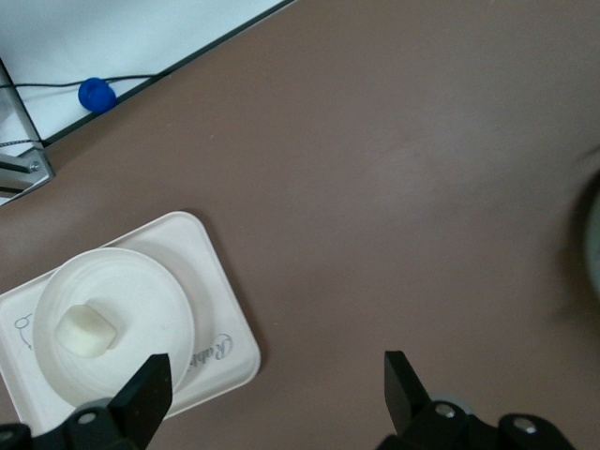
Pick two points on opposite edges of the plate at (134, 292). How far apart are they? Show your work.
Real size ≈ 20.2 cm
Edge pixels: (33, 336), (190, 311)
Size in pixels = sqrt((190 - 33)^2 + (336 - 311)^2) = 159 px
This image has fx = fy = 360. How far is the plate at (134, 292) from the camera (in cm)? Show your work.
Distance from the camera = focal length * real size / size in pixels = 360 * 20.2 / 159 = 45.7 cm
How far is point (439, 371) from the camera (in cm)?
41.4
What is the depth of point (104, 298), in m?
0.44
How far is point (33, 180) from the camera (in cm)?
44.6
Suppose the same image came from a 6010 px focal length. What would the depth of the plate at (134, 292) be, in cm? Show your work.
Distance from the camera = focal length * real size / size in pixels = 6010 * 20.2 / 159 = 763.5 cm
